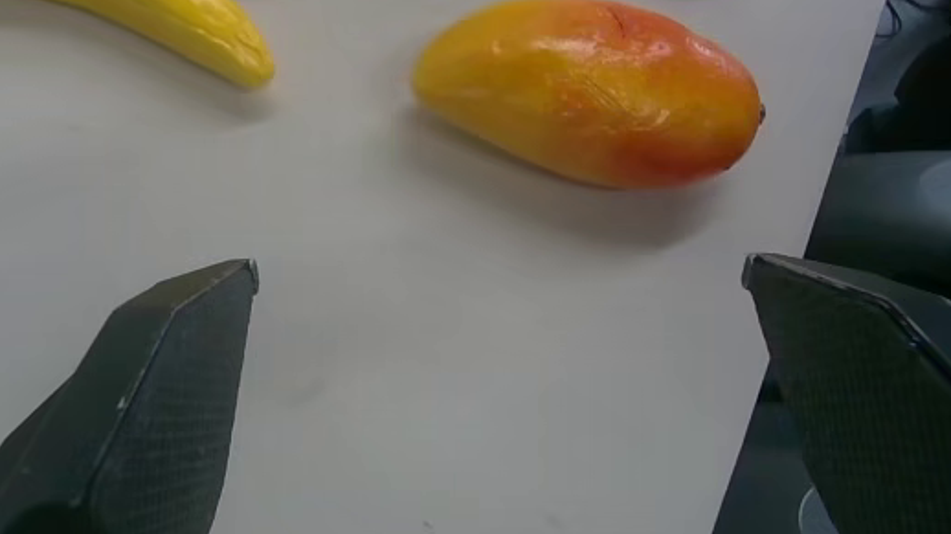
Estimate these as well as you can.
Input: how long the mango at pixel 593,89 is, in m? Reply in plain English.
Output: around 0.10 m
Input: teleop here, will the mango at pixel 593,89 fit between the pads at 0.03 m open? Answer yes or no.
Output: No.
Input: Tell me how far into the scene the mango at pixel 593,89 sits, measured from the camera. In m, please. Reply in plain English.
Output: Somewhere near 0.21 m.
